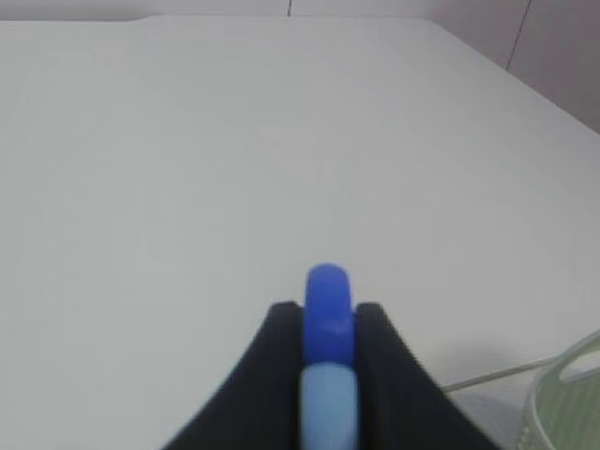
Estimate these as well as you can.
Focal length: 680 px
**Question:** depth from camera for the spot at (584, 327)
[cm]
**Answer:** roughly 46.6 cm

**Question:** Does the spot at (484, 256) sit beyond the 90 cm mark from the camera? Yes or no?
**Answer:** no

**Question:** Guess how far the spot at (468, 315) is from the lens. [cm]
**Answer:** roughly 45.8 cm

